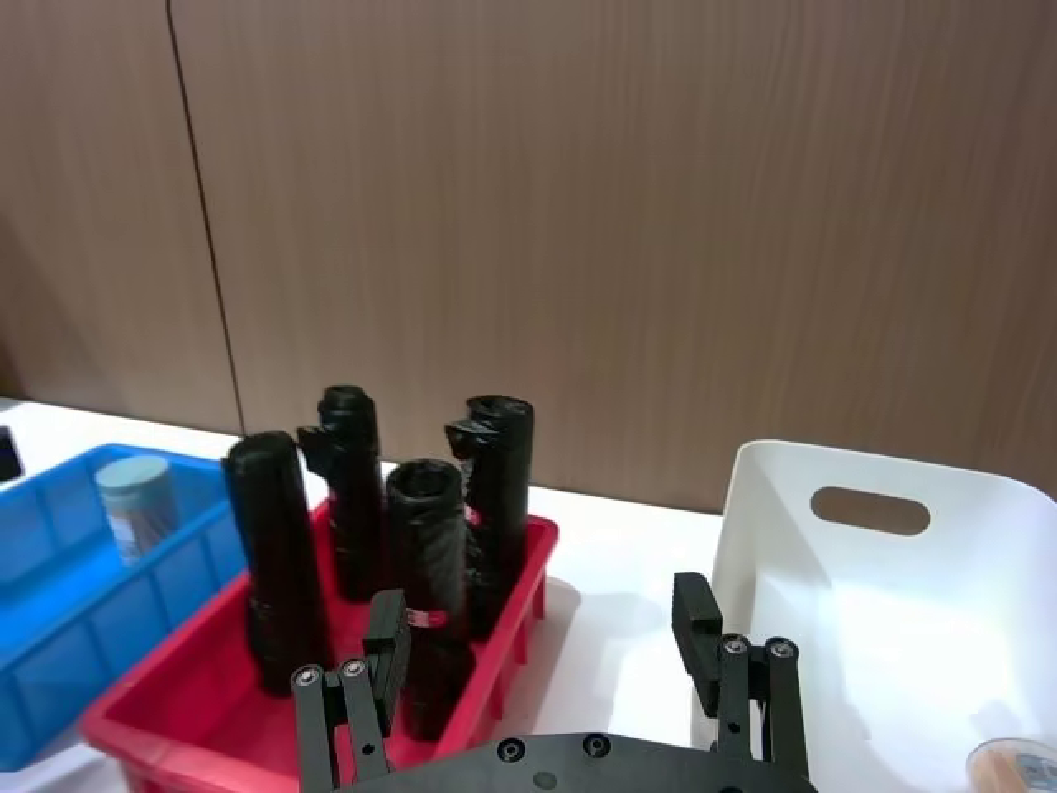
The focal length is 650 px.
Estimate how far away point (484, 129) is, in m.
0.545
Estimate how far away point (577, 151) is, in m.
0.529
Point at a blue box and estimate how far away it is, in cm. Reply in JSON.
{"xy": [83, 615], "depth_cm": 37.5}
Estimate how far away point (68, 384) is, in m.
0.802
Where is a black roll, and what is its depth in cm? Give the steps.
Pixel: (288, 636)
Edges: (249, 568), (314, 557)
Span in pixels = √((314 - 249)² + (568 - 557)²) = 66 px
Physical span ≈ 3.6 cm
Distance from the camera = focal length · physical span / span in pixels = 650 · 3.6 / 66 = 35.5 cm
